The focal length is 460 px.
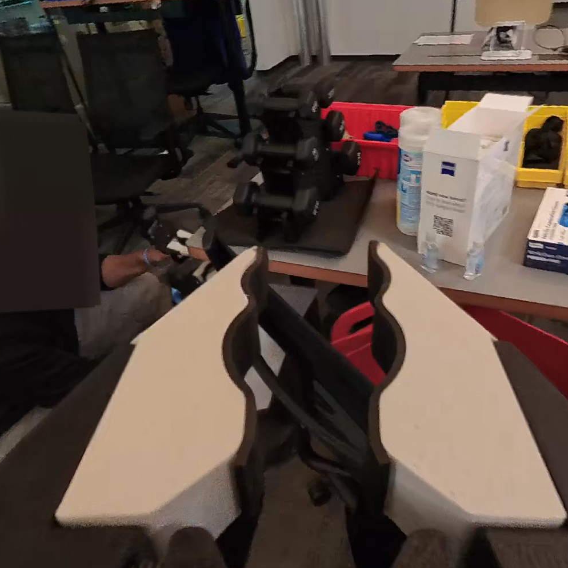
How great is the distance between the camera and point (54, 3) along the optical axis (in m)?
3.034

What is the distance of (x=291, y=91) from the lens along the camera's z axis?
957 millimetres

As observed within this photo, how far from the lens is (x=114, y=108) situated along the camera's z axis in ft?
7.965

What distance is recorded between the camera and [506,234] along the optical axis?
918 millimetres

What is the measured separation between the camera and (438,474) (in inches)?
2.61

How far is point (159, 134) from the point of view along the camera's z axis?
7.119 ft

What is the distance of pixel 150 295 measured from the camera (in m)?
1.444

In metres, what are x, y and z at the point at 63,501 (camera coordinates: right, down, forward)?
(-0.031, 0.031, 0.068)

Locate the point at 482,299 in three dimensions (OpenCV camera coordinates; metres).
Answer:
(0.361, 0.026, 0.795)

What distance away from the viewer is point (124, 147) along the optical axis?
8.149ft

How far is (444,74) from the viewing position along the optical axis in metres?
2.354

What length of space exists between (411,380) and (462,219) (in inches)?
31.09

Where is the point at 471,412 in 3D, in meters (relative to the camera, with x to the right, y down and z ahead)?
(0.032, 0.022, 0.075)
